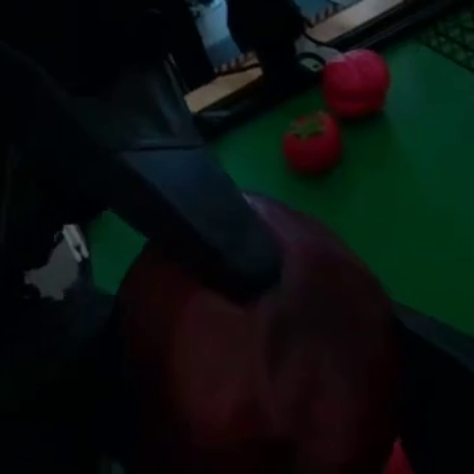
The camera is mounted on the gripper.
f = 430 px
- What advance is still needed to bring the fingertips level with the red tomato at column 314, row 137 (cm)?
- approx. 37.3 cm
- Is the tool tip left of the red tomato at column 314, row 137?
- yes
